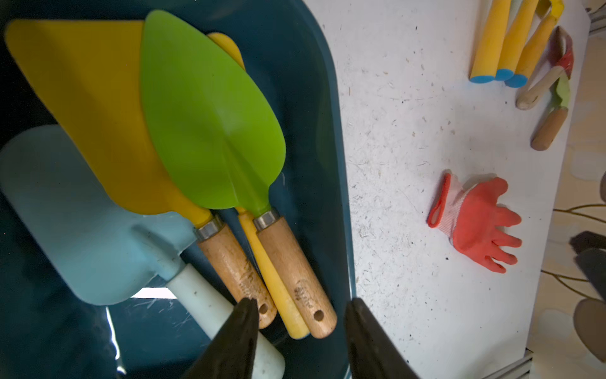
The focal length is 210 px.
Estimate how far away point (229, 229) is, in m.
0.147
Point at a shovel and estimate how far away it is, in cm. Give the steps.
Location: (215, 132)
Edges: (191, 199), (285, 148)
Size in the image = sqrt((285 - 191)^2 + (199 - 148)^2) = 107 px
Physical size: about 6.5 cm
Depth = focal length * physical size / size in the image = 210 * 6.5 / 107 = 12.8 cm
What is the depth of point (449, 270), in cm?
30.6
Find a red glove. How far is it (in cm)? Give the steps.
Location: (466, 213)
Edges: (466, 255), (497, 177)
Size in the image = sqrt((497 - 466)^2 + (255 - 177)^2) = 84 px
Physical size: about 12.1 cm
Depth = focal length * physical size / size in the image = 210 * 12.1 / 84 = 30.2 cm
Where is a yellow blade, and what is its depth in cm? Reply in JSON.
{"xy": [76, 59], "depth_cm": 8.9}
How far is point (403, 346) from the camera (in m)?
0.276
